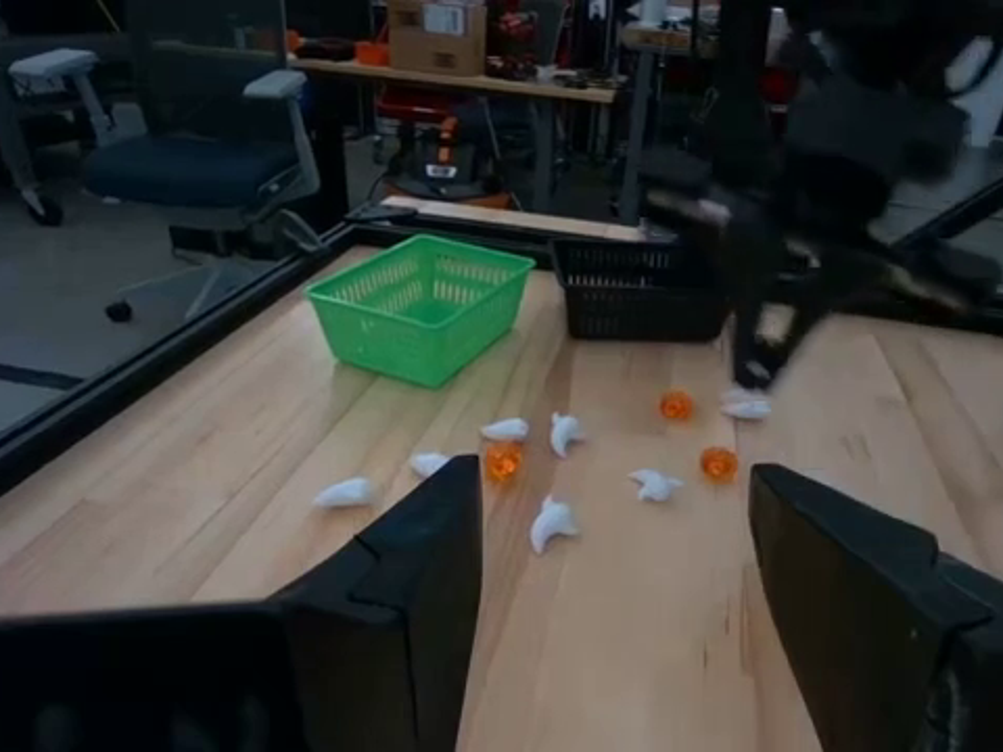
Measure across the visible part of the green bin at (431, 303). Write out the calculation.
Real span ~ 14.3 cm
Edge pixels: (316, 282), (506, 330)
Apparent span = sqrt((506 - 316)**2 + (330 - 282)**2) = 196 px
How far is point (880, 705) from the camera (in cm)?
7.4
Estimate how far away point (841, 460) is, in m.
0.447
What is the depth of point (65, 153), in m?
3.360
